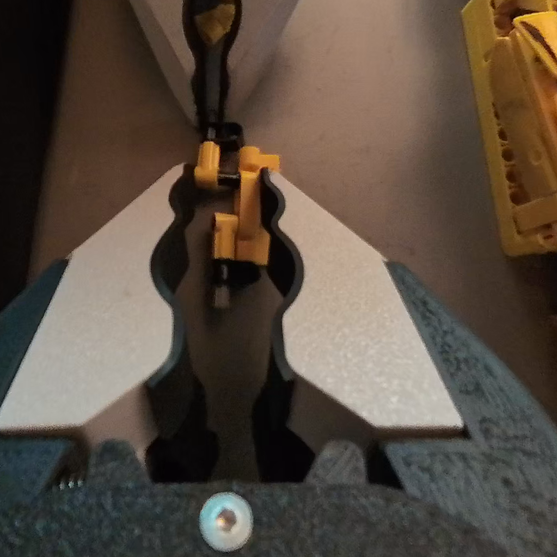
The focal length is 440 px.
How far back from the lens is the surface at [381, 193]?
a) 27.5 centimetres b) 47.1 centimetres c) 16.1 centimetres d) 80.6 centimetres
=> c
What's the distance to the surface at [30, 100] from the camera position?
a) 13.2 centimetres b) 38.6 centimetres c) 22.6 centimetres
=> a
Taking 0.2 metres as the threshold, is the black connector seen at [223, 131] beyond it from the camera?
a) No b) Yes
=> a
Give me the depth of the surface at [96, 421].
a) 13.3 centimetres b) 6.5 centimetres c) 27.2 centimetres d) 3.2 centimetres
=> b
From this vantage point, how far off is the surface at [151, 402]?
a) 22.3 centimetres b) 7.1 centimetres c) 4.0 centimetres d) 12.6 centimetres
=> b
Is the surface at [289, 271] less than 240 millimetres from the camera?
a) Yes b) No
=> a
